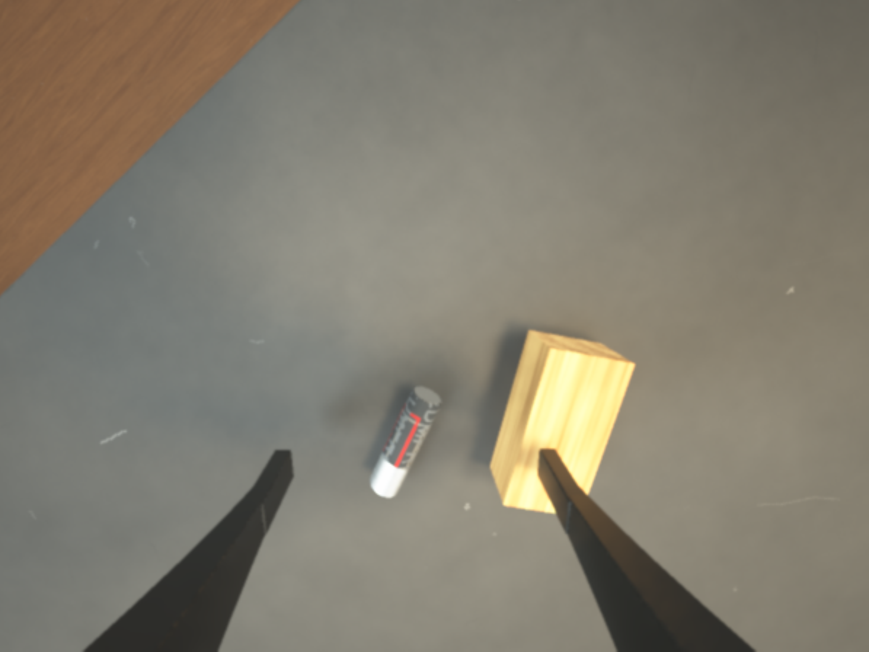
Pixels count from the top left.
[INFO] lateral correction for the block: right 2.2 inches
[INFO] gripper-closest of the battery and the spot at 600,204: the battery
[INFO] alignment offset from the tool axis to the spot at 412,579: left 0.0 inches; down 3.6 inches
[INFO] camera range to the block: 5.3 inches
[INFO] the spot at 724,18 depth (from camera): 4.9 inches
